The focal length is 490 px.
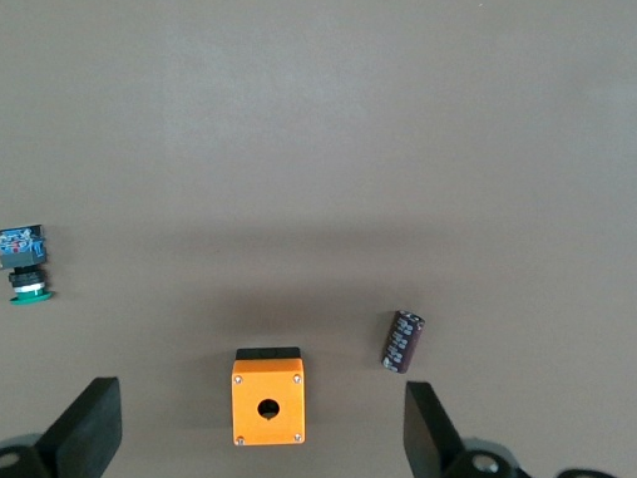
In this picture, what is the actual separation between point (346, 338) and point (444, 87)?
0.962 feet

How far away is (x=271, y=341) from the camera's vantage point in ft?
1.791

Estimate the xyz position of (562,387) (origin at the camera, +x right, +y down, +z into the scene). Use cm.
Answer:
(28.8, 17.4, 59.0)

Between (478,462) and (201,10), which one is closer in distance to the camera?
(478,462)

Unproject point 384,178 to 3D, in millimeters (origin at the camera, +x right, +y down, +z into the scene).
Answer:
(70, -65, 523)

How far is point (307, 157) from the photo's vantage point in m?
0.511

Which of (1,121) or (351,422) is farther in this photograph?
(351,422)

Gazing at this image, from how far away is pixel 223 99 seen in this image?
491mm

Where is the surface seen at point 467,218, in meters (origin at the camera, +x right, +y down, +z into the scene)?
(0.163, -0.023, 0.540)

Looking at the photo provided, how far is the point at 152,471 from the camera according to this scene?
1.845 feet

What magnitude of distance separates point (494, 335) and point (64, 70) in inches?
21.53

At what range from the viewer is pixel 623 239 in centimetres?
56.2

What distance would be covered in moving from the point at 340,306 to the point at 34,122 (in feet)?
1.234

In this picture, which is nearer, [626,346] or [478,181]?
[478,181]

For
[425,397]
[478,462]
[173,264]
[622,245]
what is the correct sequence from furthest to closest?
[622,245] > [173,264] > [425,397] > [478,462]

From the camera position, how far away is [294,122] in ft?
1.649

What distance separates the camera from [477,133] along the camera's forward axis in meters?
0.523

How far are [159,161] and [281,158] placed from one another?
0.127m

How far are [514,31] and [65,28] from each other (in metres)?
0.462

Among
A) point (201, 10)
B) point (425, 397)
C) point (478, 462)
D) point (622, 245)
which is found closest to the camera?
point (478, 462)

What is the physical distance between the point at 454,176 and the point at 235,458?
40.7cm

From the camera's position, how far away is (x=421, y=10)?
49.3 cm

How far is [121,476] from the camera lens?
0.560 m
